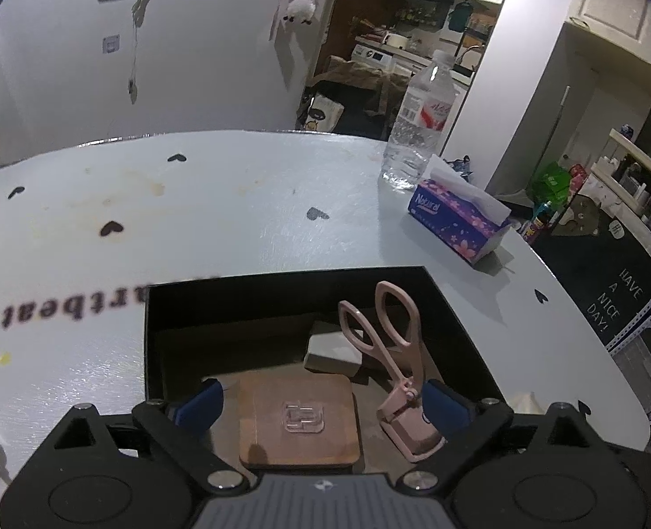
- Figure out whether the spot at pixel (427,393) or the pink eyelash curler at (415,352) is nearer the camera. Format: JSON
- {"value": "spot at pixel (427,393)"}
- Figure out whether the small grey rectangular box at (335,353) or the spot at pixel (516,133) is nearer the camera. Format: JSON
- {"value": "small grey rectangular box at (335,353)"}
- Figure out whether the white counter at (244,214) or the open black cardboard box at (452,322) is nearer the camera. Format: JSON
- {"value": "open black cardboard box"}
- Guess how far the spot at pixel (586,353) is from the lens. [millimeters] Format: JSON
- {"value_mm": 324}
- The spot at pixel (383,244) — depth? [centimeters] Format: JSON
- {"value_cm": 36.5}
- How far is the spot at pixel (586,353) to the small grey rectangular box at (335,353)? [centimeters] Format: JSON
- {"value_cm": 35.8}
